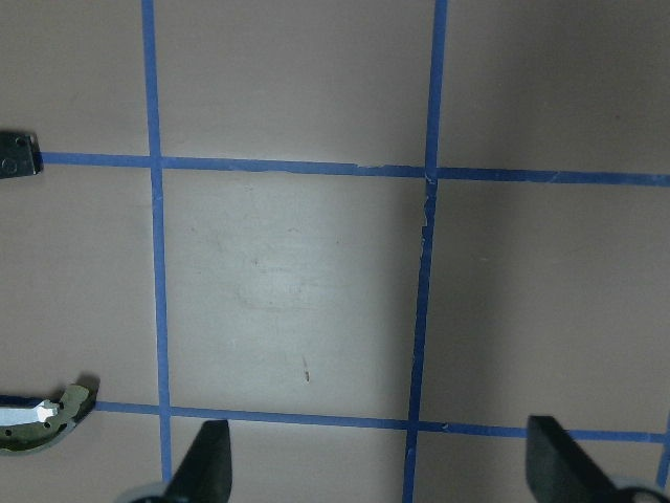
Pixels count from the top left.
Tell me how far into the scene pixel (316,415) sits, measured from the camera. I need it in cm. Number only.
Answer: 46.9
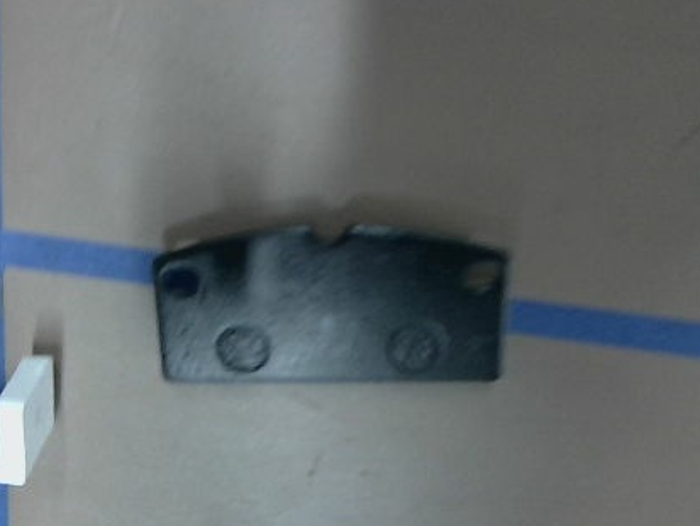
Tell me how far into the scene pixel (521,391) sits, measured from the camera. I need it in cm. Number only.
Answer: 21.8
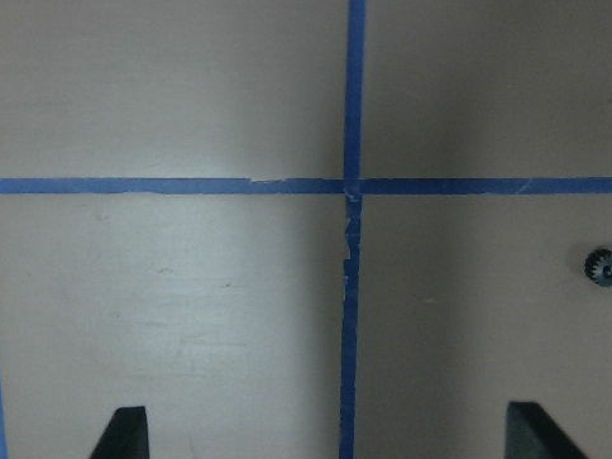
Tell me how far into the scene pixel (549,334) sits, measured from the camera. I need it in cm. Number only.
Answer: 38.8
